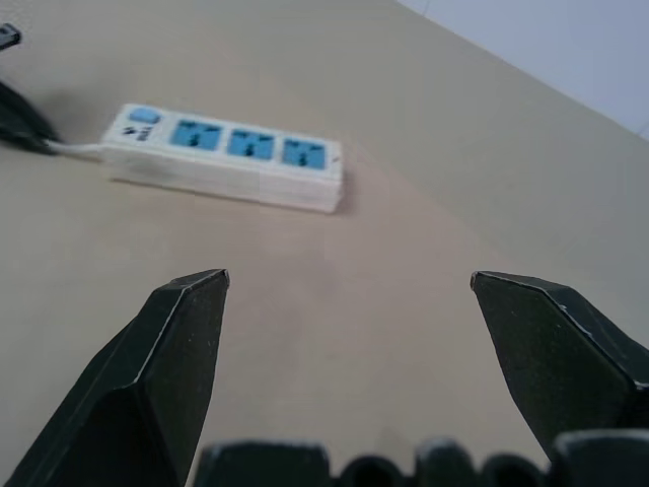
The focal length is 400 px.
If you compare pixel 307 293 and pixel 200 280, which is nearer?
pixel 200 280

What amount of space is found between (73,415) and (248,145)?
25.2cm

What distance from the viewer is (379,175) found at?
0.35m

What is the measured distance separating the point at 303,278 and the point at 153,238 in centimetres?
9.9

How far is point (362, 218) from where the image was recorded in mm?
314

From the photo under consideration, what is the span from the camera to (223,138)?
11.27 inches

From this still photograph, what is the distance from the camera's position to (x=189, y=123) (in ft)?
0.95

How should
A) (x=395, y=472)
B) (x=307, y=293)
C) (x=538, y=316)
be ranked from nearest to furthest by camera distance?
(x=395, y=472), (x=538, y=316), (x=307, y=293)

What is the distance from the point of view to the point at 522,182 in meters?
0.39

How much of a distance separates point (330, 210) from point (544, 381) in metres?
0.23

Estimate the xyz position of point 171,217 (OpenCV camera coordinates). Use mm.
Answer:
(-99, -17, 269)

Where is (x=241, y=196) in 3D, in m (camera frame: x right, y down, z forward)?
(-0.056, -0.034, 0.289)

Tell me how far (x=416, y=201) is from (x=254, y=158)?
0.468 feet

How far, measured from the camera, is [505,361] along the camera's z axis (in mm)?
89

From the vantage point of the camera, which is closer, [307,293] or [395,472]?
[395,472]

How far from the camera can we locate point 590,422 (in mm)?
64

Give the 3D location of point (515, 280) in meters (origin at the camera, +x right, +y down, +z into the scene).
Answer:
(0.042, 0.008, 0.086)

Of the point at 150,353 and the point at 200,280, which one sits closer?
the point at 150,353

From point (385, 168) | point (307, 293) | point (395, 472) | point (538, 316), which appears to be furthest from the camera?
point (385, 168)

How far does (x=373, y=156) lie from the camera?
364 mm

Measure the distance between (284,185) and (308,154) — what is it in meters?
0.03

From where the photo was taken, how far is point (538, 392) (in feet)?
0.25

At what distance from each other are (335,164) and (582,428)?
0.820 feet
